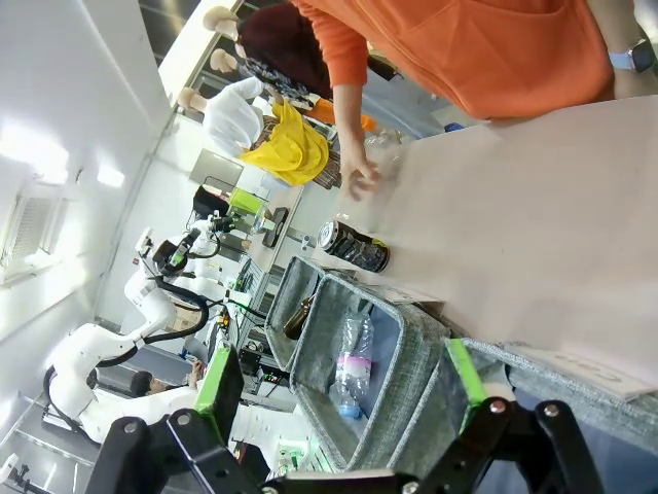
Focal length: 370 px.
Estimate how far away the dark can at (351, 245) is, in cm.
68.0
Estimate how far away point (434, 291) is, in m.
0.531
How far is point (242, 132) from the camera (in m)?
2.327
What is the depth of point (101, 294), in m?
4.684
